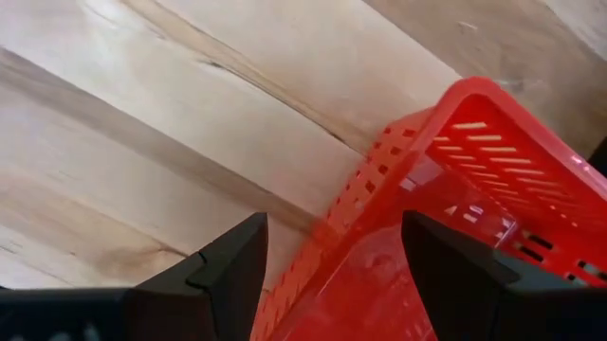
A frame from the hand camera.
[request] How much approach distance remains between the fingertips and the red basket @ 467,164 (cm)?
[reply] Roughly 2.8 cm
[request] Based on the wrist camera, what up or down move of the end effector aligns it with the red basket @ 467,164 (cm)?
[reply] Up: 1.3 cm
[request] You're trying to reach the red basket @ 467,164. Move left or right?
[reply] Right
